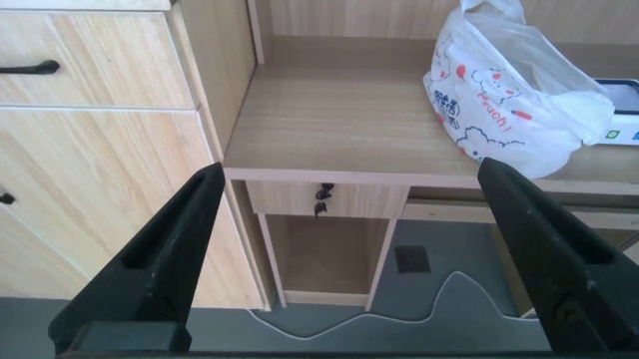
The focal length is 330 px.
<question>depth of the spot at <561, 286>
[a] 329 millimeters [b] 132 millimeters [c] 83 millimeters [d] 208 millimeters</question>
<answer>c</answer>
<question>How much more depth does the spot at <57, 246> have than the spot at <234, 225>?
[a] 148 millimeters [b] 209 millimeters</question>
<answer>a</answer>
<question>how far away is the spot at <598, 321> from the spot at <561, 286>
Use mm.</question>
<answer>12 millimeters.</answer>
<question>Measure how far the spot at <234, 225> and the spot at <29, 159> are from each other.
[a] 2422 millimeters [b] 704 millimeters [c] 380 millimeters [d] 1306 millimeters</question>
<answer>c</answer>
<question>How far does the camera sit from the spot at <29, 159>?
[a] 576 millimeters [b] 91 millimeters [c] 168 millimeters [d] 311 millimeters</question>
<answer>a</answer>
